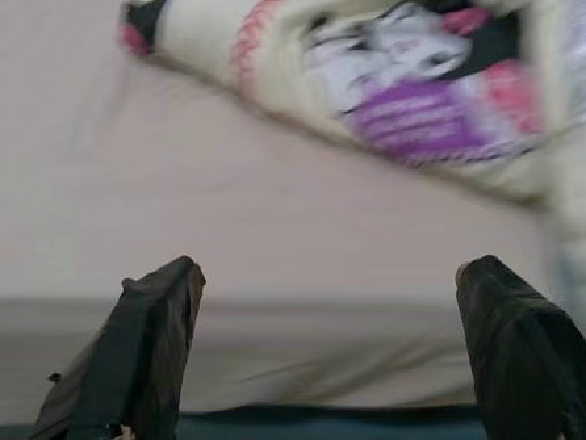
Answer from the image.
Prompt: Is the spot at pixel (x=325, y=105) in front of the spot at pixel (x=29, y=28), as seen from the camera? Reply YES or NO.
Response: YES

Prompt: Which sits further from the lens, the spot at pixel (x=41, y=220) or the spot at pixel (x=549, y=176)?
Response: the spot at pixel (x=41, y=220)

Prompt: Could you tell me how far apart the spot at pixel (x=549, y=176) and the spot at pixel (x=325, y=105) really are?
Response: 204 millimetres

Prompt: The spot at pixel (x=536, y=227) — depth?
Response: 433 millimetres

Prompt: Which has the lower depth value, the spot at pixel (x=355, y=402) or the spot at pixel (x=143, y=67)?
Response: the spot at pixel (x=355, y=402)

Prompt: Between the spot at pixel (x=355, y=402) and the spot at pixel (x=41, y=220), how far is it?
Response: 351 millimetres

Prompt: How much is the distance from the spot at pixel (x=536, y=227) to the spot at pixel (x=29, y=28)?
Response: 757 millimetres

